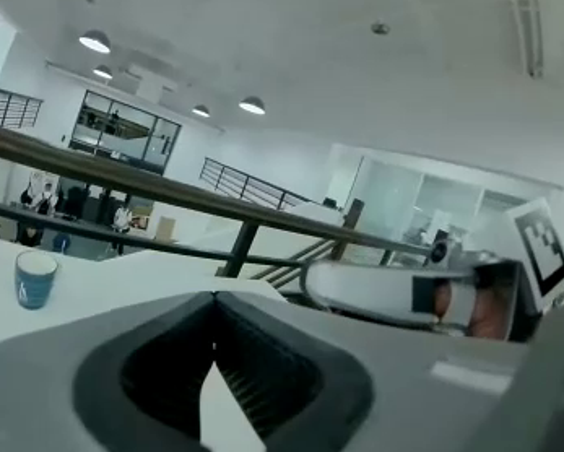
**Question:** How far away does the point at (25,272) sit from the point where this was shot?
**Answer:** Around 29.0 centimeters

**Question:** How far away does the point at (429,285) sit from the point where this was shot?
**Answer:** Around 13.9 centimeters

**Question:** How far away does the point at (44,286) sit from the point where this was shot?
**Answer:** Around 32.6 centimeters

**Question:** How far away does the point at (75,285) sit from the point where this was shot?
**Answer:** Around 45.6 centimeters

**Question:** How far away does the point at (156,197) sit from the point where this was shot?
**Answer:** Around 72.1 centimeters

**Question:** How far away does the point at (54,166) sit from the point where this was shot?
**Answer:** Around 48.2 centimeters

